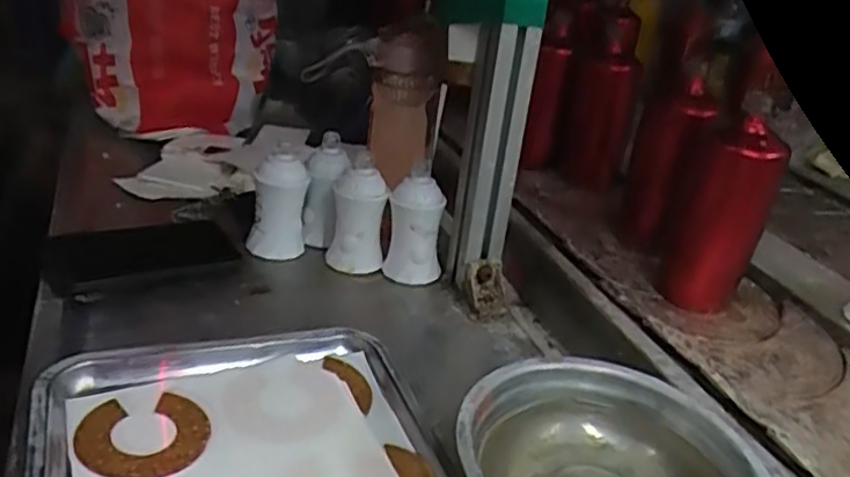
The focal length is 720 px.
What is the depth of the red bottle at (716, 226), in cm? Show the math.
Opposite edges: (756, 115), (684, 309)
Actual span ~ 20.3 cm
Span in the image = sqrt((756 - 684)**2 + (309 - 115)**2) = 207 px
Distance = focal length * actual span / span in the image = 720 * 20.3 / 207 = 70.6 cm
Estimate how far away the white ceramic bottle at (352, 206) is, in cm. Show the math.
Opposite edges: (365, 151), (352, 274)
Actual span ~ 12.9 cm
Span in the image = sqrt((365 - 352)**2 + (274 - 151)**2) = 124 px
Distance = focal length * actual span / span in the image = 720 * 12.9 / 124 = 74.9 cm
